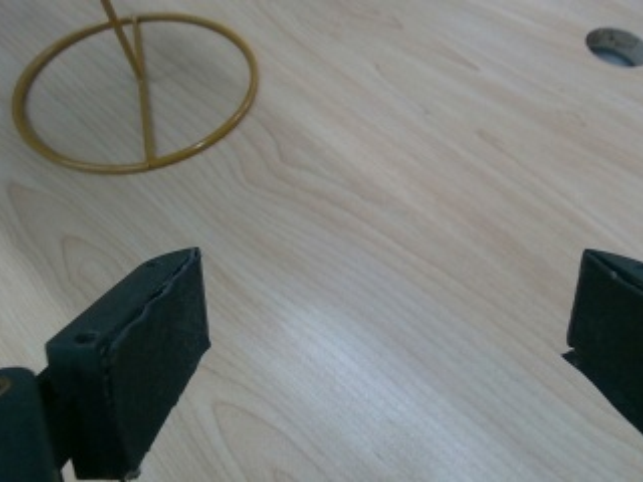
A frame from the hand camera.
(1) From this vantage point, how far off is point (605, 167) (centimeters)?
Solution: Point (605, 167) sits about 26.1 cm away.
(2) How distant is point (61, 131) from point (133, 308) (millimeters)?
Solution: roughly 265 mm
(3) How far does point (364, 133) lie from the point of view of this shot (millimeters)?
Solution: It's roughly 279 mm from the lens.
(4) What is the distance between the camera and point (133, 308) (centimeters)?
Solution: Approximately 7.1 cm.
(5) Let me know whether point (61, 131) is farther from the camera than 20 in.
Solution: No
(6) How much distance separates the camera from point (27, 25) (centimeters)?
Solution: Depth: 34.4 cm.
